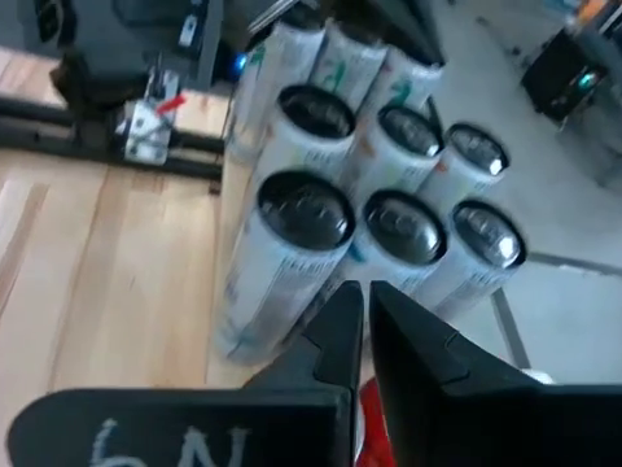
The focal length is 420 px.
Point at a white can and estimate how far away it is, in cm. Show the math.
Position in the image: (354, 51)
Edges: (321, 52), (373, 78)
Size in pixels = √((373 - 321)² + (78 - 52)²) = 58 px
Real size ≈ 5.0 cm
Depth = focal length × real size / size in pixels = 420 × 5.0 / 58 = 36.2 cm
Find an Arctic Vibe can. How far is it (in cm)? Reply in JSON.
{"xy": [483, 258], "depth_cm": 24.4}
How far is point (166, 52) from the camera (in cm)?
165.3
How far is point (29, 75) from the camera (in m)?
0.587
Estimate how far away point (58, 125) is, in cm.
54.3
